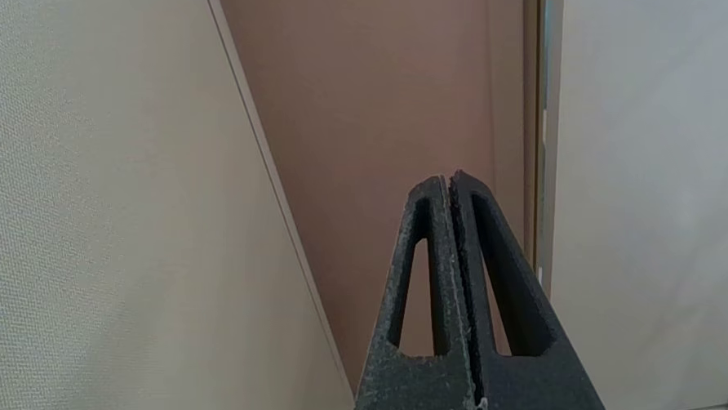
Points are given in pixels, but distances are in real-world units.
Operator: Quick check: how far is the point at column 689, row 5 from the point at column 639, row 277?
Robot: 12.8 inches
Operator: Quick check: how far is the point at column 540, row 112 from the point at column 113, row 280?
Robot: 16.2 inches
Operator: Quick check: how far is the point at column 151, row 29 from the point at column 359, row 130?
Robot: 12.5 inches
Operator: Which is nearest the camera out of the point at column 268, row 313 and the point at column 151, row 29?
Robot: The point at column 151, row 29
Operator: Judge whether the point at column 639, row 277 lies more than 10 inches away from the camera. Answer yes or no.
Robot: Yes
